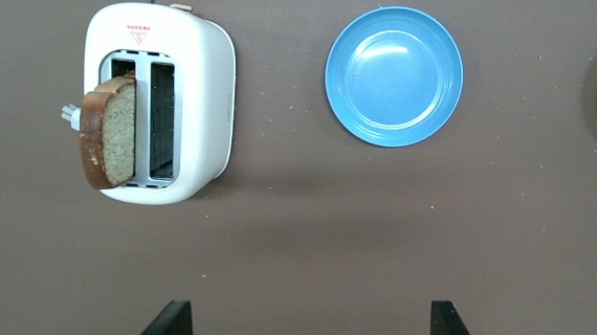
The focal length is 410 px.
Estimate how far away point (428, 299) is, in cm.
67.8
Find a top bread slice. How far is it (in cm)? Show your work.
Position in the image: (108, 107)
Opposite edges: (106, 188), (108, 81)
Apparent span = √((108 − 106)² + (188 − 81)²) = 107 px
Actual span ≈ 10.5 cm
Distance = focal length × actual span / apparent span = 410 × 10.5 / 107 = 40.2 cm
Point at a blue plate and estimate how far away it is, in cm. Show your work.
Position in the image: (394, 65)
Opposite edges: (394, 6), (394, 146)
Apparent span = 146 − 6 = 140 px
Actual span ≈ 19.8 cm
Distance = focal length × actual span / apparent span = 410 × 19.8 / 140 = 58.0 cm
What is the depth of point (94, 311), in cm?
65.6
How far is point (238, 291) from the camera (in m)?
0.660
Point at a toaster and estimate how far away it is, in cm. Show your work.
Position in the image: (180, 54)
Opposite edges: (159, 4), (159, 203)
Apparent span = 203 − 4 = 199 px
Actual span ≈ 21.7 cm
Distance = focal length × actual span / apparent span = 410 × 21.7 / 199 = 44.7 cm
